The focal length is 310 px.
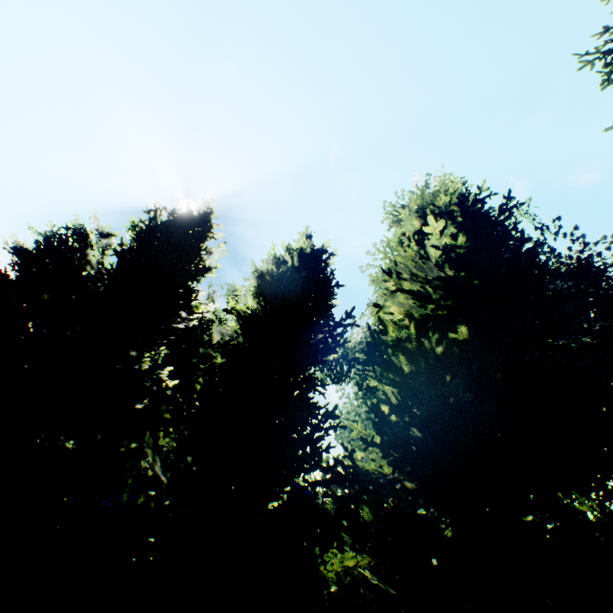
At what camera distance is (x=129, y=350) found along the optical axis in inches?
340

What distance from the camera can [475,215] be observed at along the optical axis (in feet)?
30.3

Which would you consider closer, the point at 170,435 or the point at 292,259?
the point at 170,435

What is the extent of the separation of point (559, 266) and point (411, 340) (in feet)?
67.7

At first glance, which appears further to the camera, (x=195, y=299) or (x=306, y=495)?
(x=195, y=299)

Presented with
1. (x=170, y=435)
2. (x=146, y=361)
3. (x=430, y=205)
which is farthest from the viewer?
(x=430, y=205)

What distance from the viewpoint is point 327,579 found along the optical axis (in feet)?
19.1

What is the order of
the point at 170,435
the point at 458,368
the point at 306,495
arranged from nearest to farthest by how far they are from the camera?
the point at 306,495, the point at 458,368, the point at 170,435

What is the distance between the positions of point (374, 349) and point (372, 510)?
10.6 feet

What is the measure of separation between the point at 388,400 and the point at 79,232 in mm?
13572

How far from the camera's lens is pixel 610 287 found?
18188 mm

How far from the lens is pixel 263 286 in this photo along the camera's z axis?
9742 mm

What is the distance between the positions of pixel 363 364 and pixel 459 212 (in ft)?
20.1

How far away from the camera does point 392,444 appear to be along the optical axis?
604cm

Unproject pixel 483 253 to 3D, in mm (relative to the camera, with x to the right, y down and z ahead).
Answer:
(4466, -1343, 7746)

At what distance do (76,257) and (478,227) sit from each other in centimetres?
1185

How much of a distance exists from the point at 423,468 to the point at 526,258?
233 inches

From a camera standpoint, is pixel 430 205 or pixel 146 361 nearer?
pixel 146 361

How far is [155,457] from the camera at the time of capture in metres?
6.52

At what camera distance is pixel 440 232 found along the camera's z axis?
9766mm

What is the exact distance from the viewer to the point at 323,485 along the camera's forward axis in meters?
6.27

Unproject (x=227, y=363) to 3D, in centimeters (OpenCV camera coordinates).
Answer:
(-185, 133, 716)

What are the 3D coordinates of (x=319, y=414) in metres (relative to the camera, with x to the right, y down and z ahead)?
(0.34, 2.87, 8.16)
